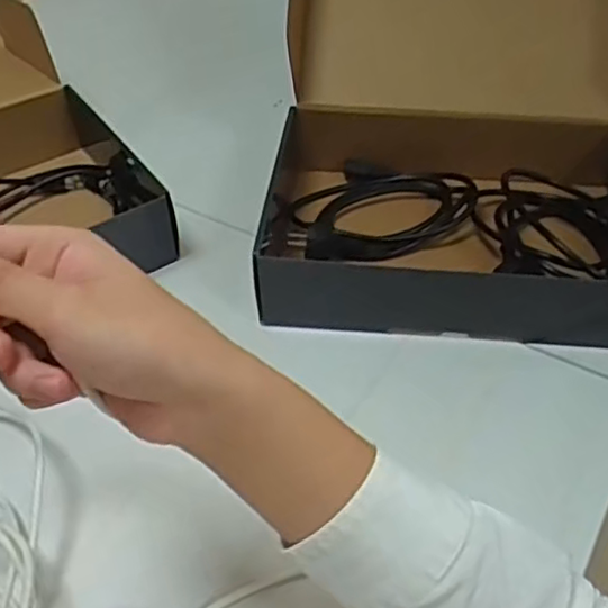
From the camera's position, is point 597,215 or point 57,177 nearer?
point 597,215

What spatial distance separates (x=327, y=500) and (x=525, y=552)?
108 mm

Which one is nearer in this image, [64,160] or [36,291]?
[36,291]

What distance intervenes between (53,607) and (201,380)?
0.889 feet

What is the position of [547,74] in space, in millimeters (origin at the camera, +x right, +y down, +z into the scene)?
(242, -227, 727)

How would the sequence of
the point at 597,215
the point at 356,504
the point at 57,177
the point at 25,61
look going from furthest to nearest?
1. the point at 25,61
2. the point at 57,177
3. the point at 597,215
4. the point at 356,504

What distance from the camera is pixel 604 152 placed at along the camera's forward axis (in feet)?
2.356

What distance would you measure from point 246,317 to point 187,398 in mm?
332

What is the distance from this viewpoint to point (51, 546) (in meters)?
0.518

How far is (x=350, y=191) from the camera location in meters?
0.752

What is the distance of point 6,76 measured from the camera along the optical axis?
36.38 inches

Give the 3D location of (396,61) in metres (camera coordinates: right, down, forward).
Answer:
(0.098, -0.258, 0.785)

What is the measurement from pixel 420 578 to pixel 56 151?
637 mm

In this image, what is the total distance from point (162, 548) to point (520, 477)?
0.848 feet

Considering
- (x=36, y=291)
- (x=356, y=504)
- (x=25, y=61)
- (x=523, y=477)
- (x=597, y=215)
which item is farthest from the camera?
(x=25, y=61)

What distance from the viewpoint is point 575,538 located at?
1.653 feet

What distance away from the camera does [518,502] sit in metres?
0.530

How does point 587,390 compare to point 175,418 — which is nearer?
point 175,418

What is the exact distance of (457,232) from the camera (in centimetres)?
72.1

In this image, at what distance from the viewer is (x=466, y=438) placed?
0.563 meters

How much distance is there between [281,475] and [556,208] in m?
0.507

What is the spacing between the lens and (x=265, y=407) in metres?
0.321

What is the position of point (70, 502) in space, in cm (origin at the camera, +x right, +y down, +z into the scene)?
(-16.5, 14.0, 54.0)
